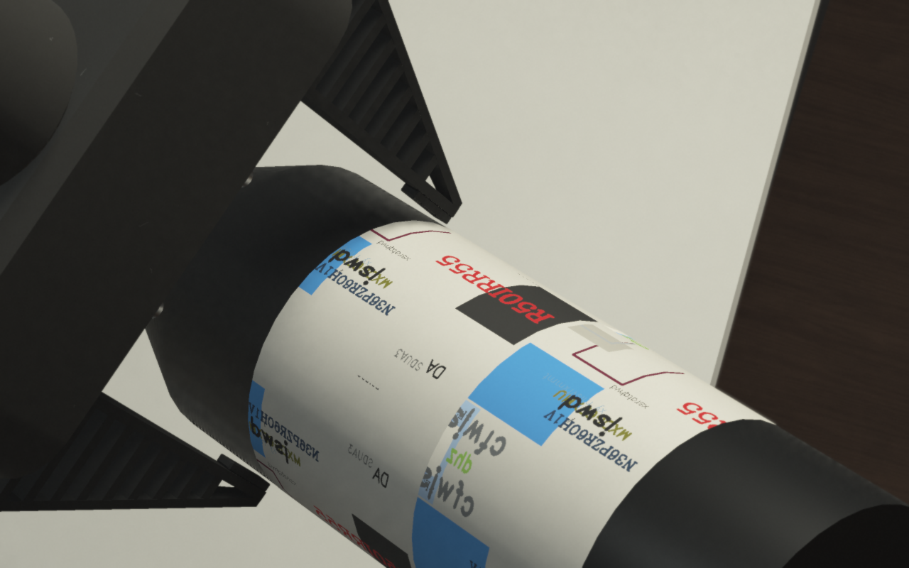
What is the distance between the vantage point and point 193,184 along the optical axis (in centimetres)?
55.9

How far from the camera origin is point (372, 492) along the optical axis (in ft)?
1.991

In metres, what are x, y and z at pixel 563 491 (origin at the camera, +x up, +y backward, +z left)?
(-0.044, -0.569, -0.023)

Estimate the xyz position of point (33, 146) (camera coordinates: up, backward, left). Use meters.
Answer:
(0.027, -0.531, 0.083)

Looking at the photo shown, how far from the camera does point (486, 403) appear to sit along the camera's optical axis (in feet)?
1.934

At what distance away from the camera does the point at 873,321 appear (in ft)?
5.901

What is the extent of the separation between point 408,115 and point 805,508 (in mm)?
143

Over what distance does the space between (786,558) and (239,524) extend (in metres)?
0.414

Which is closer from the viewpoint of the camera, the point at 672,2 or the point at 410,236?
the point at 410,236

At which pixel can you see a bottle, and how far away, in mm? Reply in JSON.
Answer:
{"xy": [479, 404], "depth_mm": 590}

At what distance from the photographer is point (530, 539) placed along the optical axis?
571 millimetres

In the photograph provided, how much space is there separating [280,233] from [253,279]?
0.044 ft

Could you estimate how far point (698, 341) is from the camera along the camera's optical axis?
3.125ft

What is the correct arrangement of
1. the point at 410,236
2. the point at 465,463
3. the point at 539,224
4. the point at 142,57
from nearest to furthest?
1. the point at 142,57
2. the point at 465,463
3. the point at 410,236
4. the point at 539,224

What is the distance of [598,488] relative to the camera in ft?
1.854

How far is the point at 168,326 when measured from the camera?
65.6 centimetres

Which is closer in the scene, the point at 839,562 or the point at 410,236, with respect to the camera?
the point at 839,562

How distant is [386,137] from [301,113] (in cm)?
35.7
